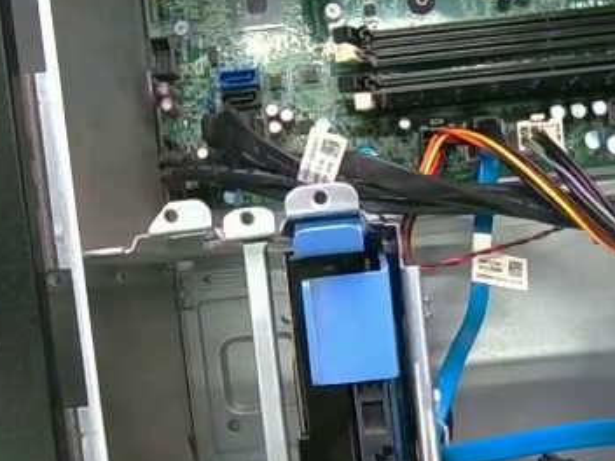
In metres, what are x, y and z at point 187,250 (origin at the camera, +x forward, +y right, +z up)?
(0.192, -0.032, -0.006)

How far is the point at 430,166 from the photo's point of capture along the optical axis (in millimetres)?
265

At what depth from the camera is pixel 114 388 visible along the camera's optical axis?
22.8 cm

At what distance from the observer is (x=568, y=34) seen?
11.56 inches

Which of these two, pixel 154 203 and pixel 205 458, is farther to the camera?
pixel 205 458

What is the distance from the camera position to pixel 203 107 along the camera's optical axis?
0.314 metres

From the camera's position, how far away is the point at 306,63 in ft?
1.021

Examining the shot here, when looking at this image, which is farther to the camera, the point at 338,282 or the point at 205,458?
the point at 205,458

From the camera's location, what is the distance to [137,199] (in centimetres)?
27.0

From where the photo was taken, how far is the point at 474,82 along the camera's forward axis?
28.6 cm

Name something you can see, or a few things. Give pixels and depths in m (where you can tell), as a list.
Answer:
- blue flat data cable [559, 440]
- disk [350, 325]: 0.165 m

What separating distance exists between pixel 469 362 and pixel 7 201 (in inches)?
8.79

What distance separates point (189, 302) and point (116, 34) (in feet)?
0.390

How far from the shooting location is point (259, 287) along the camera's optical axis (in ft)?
0.558

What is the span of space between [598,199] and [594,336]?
0.094 meters

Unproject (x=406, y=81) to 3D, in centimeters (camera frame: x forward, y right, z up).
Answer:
(29.4, 4.2, 6.2)

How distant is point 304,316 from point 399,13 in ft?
0.614

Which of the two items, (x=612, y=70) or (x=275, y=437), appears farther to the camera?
(x=612, y=70)
